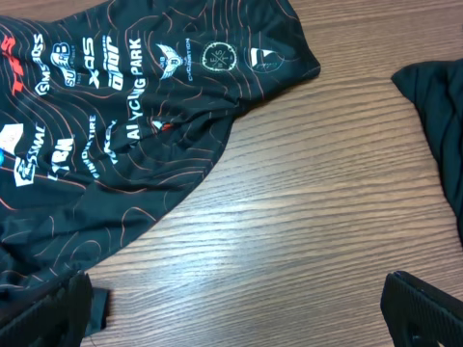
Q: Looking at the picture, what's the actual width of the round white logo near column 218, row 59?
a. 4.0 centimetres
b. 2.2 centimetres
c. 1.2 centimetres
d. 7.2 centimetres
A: a.
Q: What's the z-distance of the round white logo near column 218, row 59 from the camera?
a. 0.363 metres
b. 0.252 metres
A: a.
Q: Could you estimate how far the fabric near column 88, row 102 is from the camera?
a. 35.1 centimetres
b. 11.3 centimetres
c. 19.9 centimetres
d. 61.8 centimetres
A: a.
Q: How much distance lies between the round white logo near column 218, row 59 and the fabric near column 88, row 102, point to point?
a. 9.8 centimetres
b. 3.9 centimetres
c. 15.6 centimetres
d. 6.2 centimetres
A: c.
